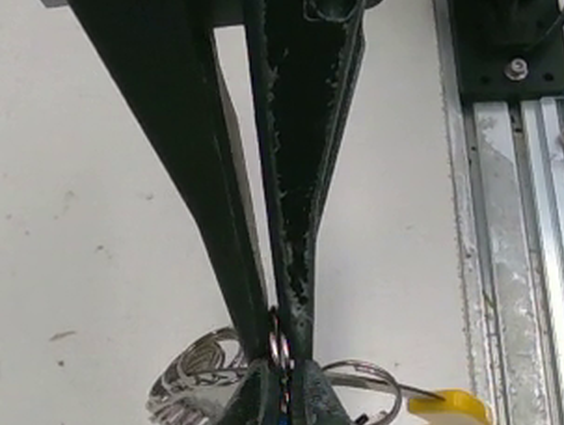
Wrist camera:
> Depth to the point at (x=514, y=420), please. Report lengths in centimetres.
38.7 cm
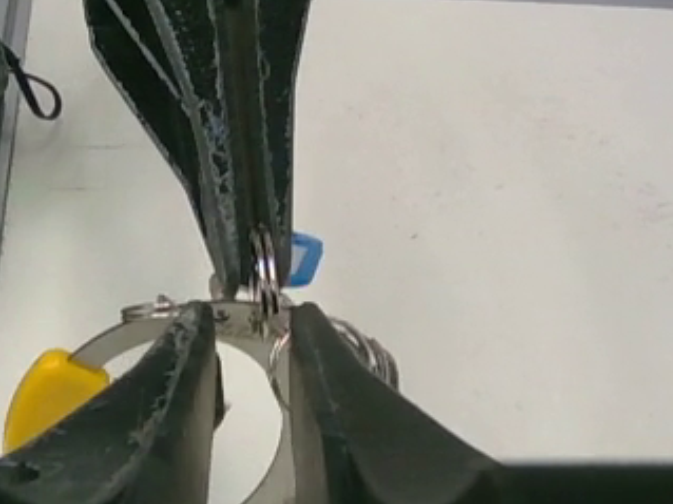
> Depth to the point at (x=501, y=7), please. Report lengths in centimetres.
77.5 cm
